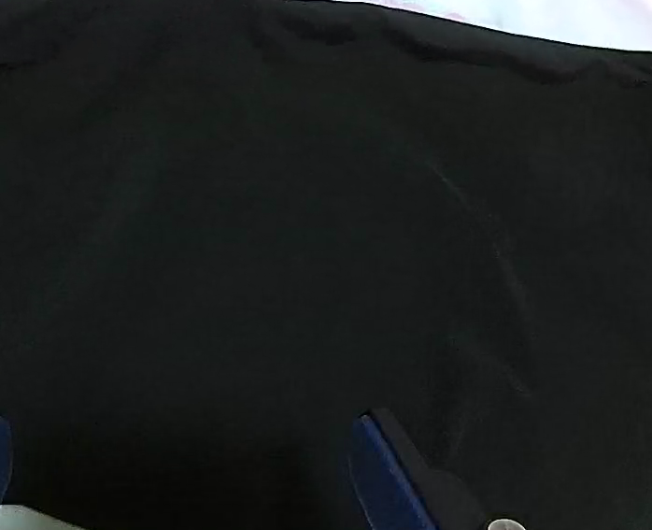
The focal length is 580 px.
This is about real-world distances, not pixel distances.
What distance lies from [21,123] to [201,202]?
0.273 feet

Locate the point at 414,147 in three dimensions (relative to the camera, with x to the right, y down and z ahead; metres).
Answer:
(0.041, -0.052, 0.258)

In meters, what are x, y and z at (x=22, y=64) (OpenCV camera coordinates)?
(-0.126, -0.088, 0.215)

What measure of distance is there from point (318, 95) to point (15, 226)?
14.2 centimetres

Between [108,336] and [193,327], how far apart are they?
0.03 metres

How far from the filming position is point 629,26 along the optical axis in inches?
13.08

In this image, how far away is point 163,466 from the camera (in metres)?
0.19

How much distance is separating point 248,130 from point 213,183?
3.0cm

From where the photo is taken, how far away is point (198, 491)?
189mm

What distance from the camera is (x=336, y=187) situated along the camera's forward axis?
0.24 m

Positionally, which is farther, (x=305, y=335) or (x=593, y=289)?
(x=593, y=289)

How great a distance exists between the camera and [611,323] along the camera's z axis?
25.6 centimetres

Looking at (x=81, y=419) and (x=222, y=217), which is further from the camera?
(x=222, y=217)

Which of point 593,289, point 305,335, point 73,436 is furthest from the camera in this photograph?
point 593,289

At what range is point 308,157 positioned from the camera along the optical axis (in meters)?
0.24

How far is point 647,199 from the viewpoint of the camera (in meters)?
0.28

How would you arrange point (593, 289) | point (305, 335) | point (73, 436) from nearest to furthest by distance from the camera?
point (73, 436), point (305, 335), point (593, 289)

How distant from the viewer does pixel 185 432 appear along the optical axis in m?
0.19

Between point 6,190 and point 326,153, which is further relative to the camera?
point 326,153

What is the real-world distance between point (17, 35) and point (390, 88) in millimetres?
172

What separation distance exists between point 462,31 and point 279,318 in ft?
0.60

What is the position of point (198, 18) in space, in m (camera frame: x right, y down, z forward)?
(-0.054, -0.114, 0.247)

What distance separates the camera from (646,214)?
0.916 feet
